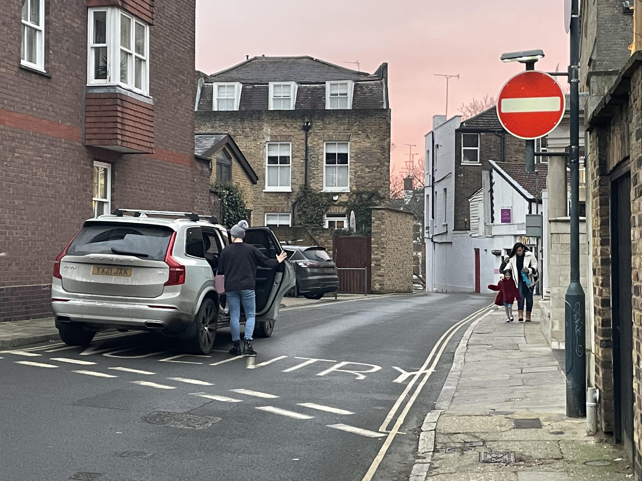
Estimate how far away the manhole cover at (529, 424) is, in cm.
721.9
